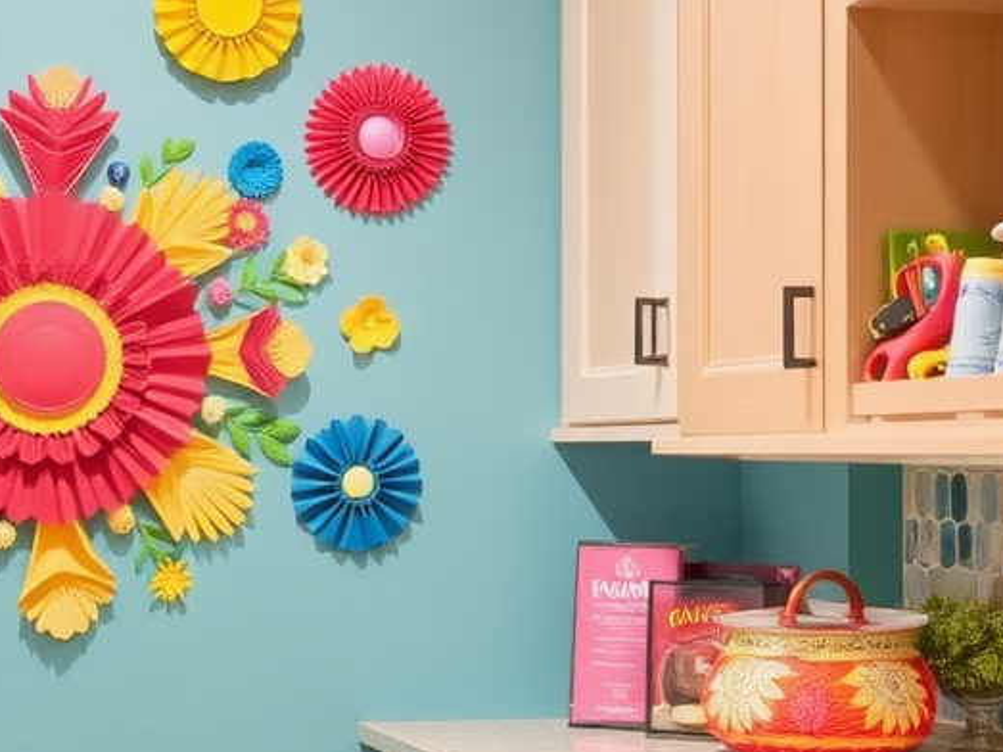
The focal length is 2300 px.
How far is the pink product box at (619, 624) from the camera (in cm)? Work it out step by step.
Opposite edges: (630, 544), (621, 728)
Real span ≈ 25.2 cm
Span in the image = √((630 - 621)² + (728 - 544)²) = 184 px
Distance from the camera = focal length × real span / span in the image = 2300 × 25.2 / 184 = 315.0 cm
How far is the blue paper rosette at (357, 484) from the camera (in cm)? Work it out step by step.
Opposite edges: (357, 415), (357, 554)
Real span ≈ 19.5 cm
Span in the image = 554 - 415 = 139 px
Distance from the camera = focal length × real span / span in the image = 2300 × 19.5 / 139 = 322.7 cm
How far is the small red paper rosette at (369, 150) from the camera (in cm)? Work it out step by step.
Opposite edges: (378, 65), (378, 217)
Real span ≈ 21.5 cm
Span in the image = 217 - 65 = 152 px
Distance from the camera = focal length × real span / span in the image = 2300 × 21.5 / 152 = 325.3 cm
